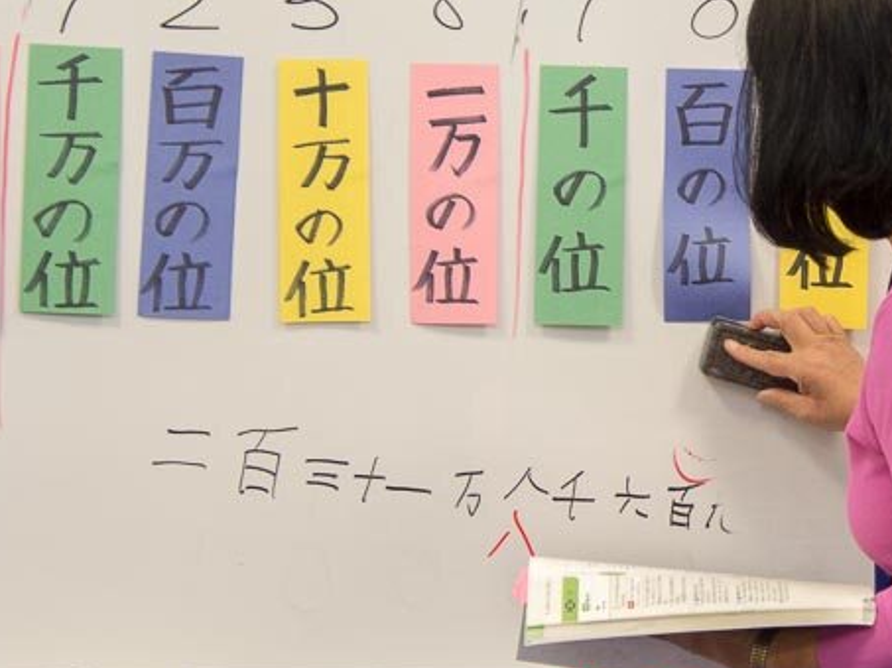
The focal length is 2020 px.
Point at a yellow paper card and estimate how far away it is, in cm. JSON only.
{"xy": [323, 192], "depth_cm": 188.9}
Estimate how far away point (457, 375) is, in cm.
191.0
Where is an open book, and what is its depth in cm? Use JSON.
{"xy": [672, 605], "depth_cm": 156.3}
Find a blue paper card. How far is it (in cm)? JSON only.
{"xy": [703, 200], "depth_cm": 192.0}
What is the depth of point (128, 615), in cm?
189.9
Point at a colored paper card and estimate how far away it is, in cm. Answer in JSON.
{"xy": [71, 180], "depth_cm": 187.4}
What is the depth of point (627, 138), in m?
1.91
